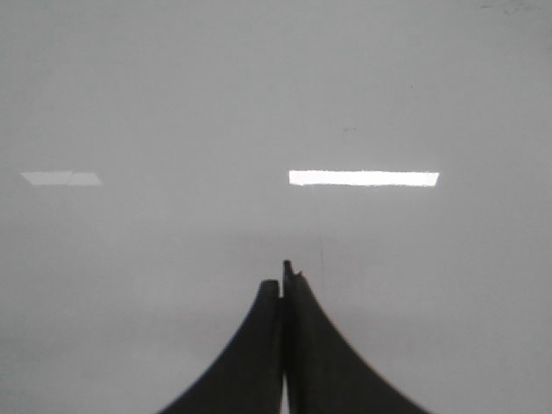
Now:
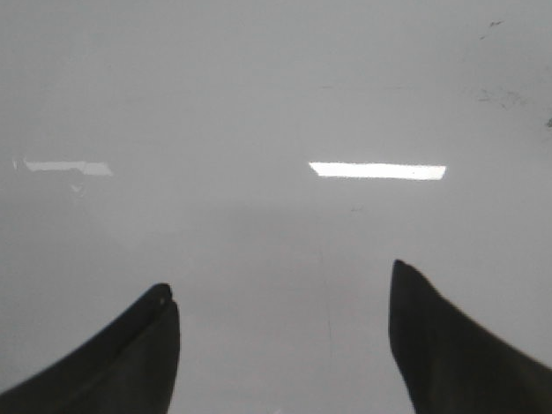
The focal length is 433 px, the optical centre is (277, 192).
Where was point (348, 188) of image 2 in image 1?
[341, 105]
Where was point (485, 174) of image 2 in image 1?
[489, 85]
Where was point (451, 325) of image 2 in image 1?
on the gripper
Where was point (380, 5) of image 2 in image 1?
out of view
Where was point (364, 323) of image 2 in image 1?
[360, 251]
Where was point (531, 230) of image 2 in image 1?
[539, 145]
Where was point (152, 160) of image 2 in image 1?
[126, 81]
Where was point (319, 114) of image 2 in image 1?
[309, 26]
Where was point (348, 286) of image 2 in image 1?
[342, 211]
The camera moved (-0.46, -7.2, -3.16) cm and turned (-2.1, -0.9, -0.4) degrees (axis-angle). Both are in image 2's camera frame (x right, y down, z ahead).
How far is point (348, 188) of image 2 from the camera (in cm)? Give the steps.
Same point in image 1: (341, 105)
Lens distortion: small
Corrected for the turn = (341, 105) rotated by (2.1, 0.9, 0.4) degrees = (349, 89)
Disparity in y = 89 − 188 = -99 px
Pixels from centre = 89 − 192 = -103 px
Depth = (focal length × move down − pixels from centre × move ahead) ÷ disparity = (433 × (-7.2) − (-103) × (-3.16)) ÷ (-99) = (-3117.6 − 325.48) ÷ (-99) = -3443.08 ÷ (-99) = 34.8 cm
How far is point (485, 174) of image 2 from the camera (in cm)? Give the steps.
Same point in image 1: (489, 85)
Lens distortion: small
Corrected for the turn = (489, 85) rotated by (2.1, 0.9, 0.4) degrees = (500, 69)
Disparity in y = 69 − 174 = -105 px
Pixels from centre = 69 − 192 = -123 px
Depth = (focal length × move down − pixels from centre × move ahead) ÷ disparity = (433 × (-7.2) − (-123) × (-3.16)) ÷ (-105) = (-3117.6 − 388.68) ÷ (-105) = -3506.28 ÷ (-105) = 33.4 cm
